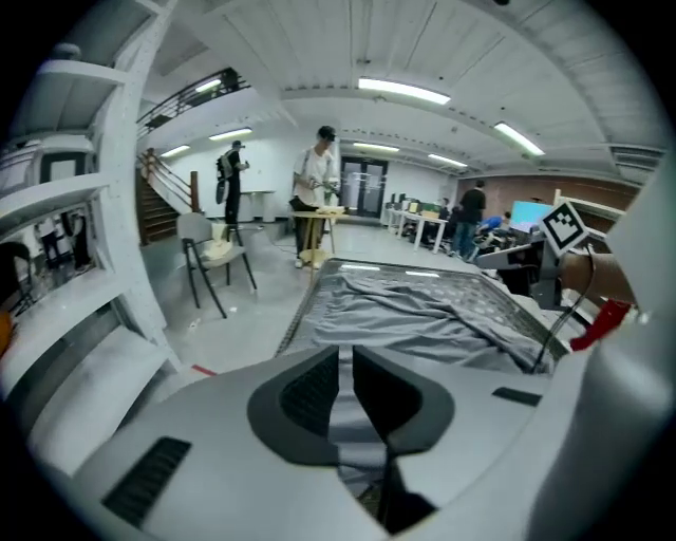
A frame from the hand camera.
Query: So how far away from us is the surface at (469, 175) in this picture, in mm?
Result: Close to 4196 millimeters.
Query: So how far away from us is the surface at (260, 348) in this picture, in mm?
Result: Close to 898 millimeters.
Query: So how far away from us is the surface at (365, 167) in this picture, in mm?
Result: Close to 5455 millimeters.
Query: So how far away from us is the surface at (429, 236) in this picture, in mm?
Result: Close to 3735 millimeters.
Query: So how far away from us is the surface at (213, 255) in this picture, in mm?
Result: Close to 1002 millimeters.
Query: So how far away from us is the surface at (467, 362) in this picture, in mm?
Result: Close to 177 millimeters.
